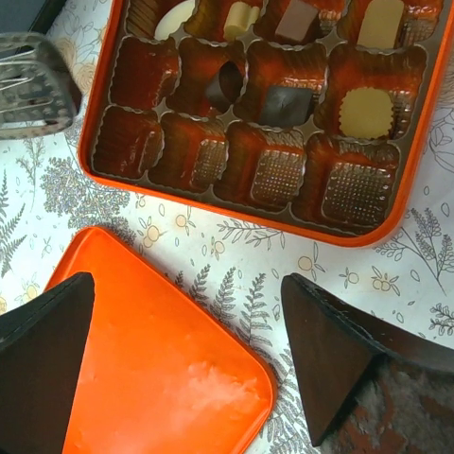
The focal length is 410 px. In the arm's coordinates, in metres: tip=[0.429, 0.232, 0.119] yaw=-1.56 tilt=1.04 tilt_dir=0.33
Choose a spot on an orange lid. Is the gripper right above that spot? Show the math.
Orange lid: at (175, 394)
Spot straight below the gripper: (275, 275)
Gap right in the image ≈ -0.070 m
Gap up in the image ≈ -0.079 m
Image right, in the arm's axes = (cos(yaw), sin(yaw)) = (cos(-1.56), sin(-1.56)) = (0.011, -1.000)
Image up, in the arm's axes = (-sin(yaw), cos(yaw)) = (1.000, 0.011)
Move = gap right * image right + gap up * image up = -0.070 * (0.011, -1.000) + (-0.079) * (1.000, 0.011) = (-0.080, 0.069) m
Goal = tip + move = (0.429, 0.232) + (-0.080, 0.069) = (0.349, 0.301) m
Distance to move = sqrt((-0.080)^2 + 0.069^2) = 0.106 m
Lined up (within 0.02 m)? 0.106 >= 0.02, so no
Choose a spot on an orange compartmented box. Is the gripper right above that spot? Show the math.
Orange compartmented box: at (311, 177)
Spot straight below the gripper: (275, 275)
Gap right in the image ≈ 0.028 m
Gap up in the image ≈ 0.052 m
Image right, in the arm's axes = (cos(yaw), sin(yaw)) = (cos(-1.56), sin(-1.56)) = (0.011, -1.000)
Image up, in the arm's axes = (-sin(yaw), cos(yaw)) = (1.000, 0.011)
Move = gap right * image right + gap up * image up = 0.028 * (0.011, -1.000) + 0.052 * (1.000, 0.011) = (0.052, -0.027) m
Goal = tip + move = (0.429, 0.232) + (0.052, -0.027) = (0.481, 0.205) m
Distance to move = sqrt(0.052^2 + (-0.027)^2) = 0.059 m
Lined up (within 0.02 m)? 0.059 >= 0.02, so no
